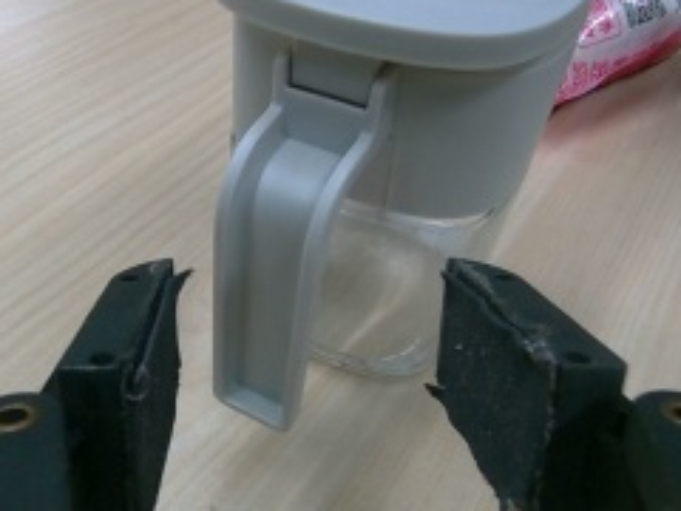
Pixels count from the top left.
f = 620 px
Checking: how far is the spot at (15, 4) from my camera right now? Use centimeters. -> 34.9cm.
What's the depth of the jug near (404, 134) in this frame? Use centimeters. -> 12.3cm.
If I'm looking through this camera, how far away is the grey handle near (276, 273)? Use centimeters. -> 12.0cm.
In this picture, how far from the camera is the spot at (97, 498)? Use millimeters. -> 73mm.
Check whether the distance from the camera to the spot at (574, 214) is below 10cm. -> No.
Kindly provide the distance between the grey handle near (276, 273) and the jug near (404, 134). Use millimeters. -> 37mm.
